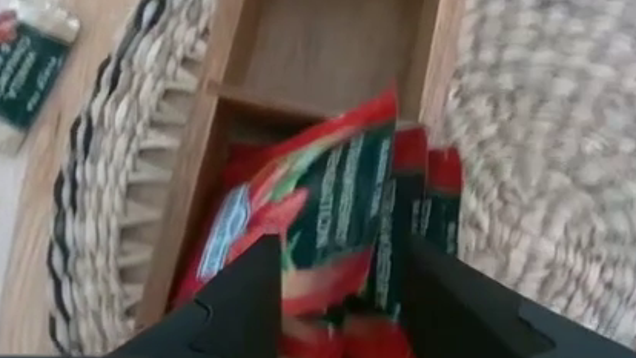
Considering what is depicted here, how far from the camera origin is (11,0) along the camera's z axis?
207 mm

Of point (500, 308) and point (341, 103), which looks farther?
point (341, 103)

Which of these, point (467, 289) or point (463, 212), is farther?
point (463, 212)

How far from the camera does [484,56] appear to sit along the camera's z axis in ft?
0.694

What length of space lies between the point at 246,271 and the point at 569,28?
0.192m

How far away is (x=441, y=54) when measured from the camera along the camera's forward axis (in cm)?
15.8

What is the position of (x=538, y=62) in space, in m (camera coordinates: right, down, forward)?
(0.092, -0.049, 0.213)

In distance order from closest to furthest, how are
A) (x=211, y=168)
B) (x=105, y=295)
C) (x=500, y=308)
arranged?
(x=500, y=308) < (x=211, y=168) < (x=105, y=295)

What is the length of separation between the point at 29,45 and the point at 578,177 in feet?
0.771

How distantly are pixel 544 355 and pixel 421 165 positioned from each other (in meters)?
0.081

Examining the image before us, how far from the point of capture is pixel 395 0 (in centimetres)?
20.4

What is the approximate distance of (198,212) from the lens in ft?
0.512

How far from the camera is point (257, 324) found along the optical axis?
7.4 centimetres

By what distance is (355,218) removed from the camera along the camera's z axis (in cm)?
12.5

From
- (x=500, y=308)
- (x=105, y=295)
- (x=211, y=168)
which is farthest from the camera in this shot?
(x=105, y=295)

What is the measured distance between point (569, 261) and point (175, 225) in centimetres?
15.2

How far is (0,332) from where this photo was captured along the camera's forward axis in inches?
7.65

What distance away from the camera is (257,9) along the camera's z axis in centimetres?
18.6

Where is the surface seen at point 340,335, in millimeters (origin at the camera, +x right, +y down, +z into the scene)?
(6, 42, 134)

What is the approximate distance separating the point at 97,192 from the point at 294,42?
10.1cm

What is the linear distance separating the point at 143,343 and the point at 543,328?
0.052m

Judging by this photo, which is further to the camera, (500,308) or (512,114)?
(512,114)

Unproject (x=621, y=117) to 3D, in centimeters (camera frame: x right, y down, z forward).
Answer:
(12.5, -2.5, 21.0)
